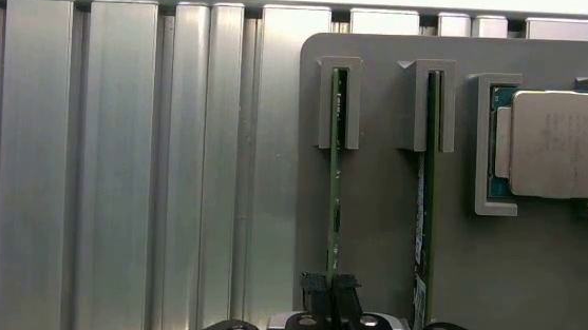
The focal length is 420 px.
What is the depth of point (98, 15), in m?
0.188
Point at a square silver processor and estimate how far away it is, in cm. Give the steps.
Location: (557, 135)
Endpoints: (558, 91), (558, 198)
Size in the image = 198 - 91 = 107 px
Real size ≈ 4.3 cm
Depth = focal length * real size / size in the image = 420 * 4.3 / 107 = 16.9 cm
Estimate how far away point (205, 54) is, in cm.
18.8
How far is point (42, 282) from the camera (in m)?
0.188
